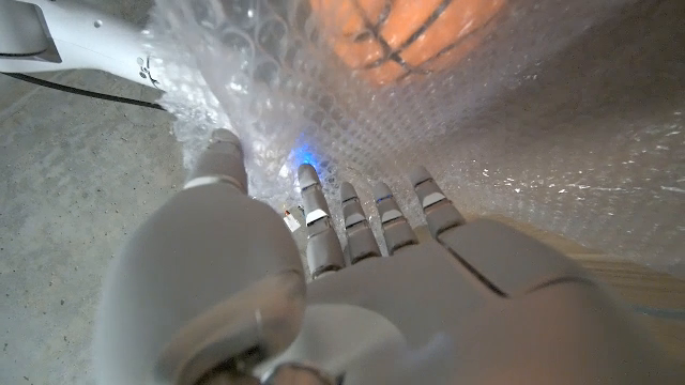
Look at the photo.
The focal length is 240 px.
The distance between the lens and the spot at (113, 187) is 24 inches.
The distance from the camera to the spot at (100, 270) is 23 inches.
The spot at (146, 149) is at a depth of 25 inches.
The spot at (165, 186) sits 25 inches from the camera.
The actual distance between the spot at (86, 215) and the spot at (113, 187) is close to 3 inches.
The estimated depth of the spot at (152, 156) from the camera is 25 inches.
